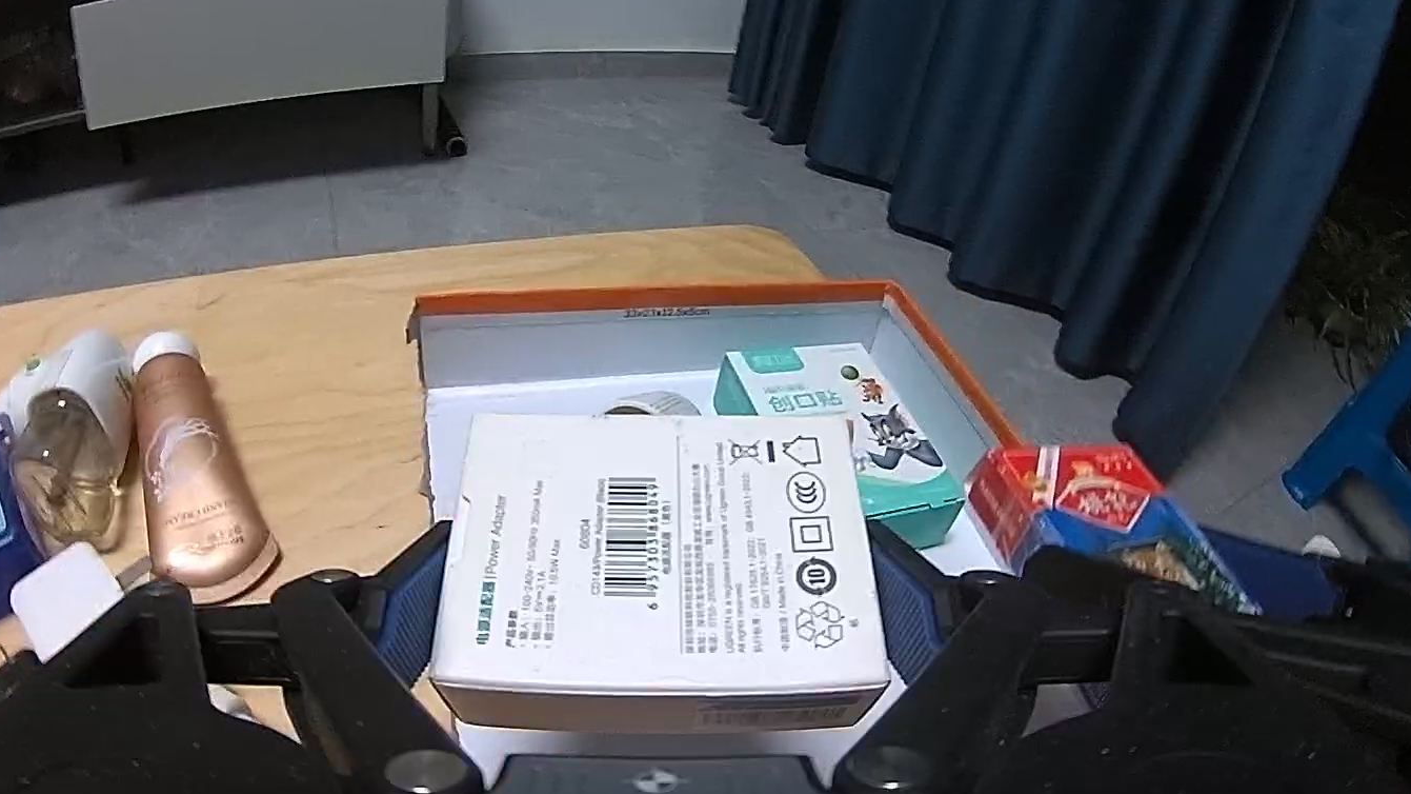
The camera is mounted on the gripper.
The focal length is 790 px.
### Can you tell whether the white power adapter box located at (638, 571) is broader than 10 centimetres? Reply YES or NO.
NO

